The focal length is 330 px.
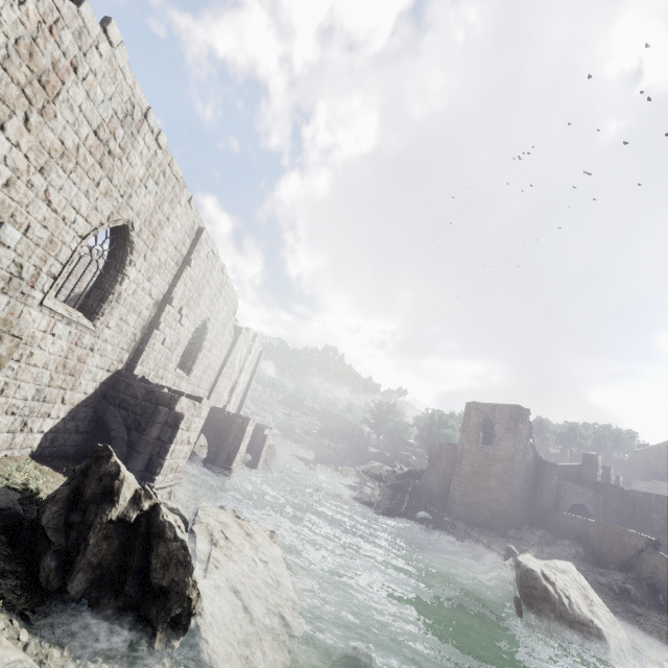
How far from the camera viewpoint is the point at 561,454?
205ft

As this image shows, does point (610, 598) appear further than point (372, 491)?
No

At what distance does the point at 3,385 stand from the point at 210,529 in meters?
6.79

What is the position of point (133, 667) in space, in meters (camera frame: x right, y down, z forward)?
(-3.28, 5.44, 5.45)

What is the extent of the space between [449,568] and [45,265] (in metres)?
25.9

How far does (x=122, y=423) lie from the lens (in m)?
11.1

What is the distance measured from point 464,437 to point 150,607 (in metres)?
34.1

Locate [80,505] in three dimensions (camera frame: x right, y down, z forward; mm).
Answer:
(-4757, 3227, 6277)

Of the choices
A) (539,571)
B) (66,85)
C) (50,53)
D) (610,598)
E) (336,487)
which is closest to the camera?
(50,53)

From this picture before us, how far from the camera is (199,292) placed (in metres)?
16.0

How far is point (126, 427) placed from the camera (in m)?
11.1

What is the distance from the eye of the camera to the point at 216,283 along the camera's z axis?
57.7 feet

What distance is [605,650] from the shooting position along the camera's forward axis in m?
12.9

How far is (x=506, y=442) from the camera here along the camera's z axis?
1229 inches

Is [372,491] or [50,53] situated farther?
[372,491]

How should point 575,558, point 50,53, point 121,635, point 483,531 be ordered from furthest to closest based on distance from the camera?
point 483,531
point 575,558
point 50,53
point 121,635

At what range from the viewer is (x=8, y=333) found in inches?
186

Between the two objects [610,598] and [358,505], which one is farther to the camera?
[358,505]

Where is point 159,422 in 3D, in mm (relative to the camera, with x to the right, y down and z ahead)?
(-5791, 2921, 11062)

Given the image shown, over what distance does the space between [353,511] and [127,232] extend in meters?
26.8

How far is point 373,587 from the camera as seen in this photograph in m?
14.9

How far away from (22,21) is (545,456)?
7989 centimetres

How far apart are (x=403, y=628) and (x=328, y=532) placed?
8503mm
